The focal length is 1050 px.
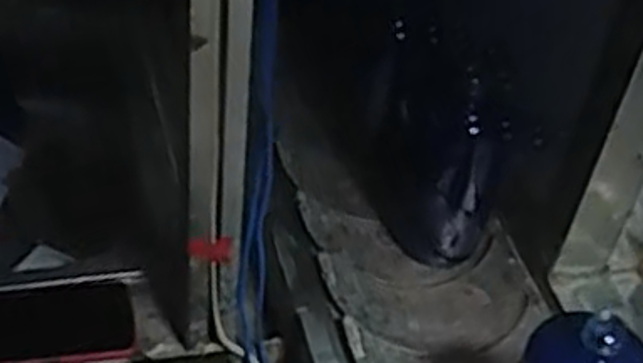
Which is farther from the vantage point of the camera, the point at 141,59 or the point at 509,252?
the point at 141,59

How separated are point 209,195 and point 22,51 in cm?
56.9

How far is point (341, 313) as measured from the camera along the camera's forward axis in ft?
2.859

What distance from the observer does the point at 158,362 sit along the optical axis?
852 millimetres

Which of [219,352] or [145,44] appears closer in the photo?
[219,352]

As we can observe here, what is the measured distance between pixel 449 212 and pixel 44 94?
1.891 ft

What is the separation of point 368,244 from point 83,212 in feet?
1.269

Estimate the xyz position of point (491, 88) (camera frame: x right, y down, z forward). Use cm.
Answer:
(13.3, -7.3, 83.2)

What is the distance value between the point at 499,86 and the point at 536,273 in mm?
183

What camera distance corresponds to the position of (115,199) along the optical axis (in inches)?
46.52

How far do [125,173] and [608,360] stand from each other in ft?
2.195

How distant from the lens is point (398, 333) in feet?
2.873

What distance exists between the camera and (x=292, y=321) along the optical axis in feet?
2.881

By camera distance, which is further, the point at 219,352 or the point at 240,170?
the point at 219,352

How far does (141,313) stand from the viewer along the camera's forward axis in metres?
0.880

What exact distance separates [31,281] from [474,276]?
1.265 ft

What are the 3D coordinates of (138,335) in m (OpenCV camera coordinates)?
(-0.150, 0.126, 0.861)

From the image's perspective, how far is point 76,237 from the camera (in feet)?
3.824

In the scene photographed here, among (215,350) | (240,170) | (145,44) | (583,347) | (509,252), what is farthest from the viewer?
(145,44)

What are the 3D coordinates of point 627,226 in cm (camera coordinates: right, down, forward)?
(25.5, 3.7, 89.7)

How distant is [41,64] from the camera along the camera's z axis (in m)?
1.239

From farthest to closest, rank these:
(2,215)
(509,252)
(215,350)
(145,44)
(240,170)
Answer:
(145,44) > (2,215) > (509,252) > (215,350) > (240,170)

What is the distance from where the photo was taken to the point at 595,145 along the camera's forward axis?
83.3 centimetres
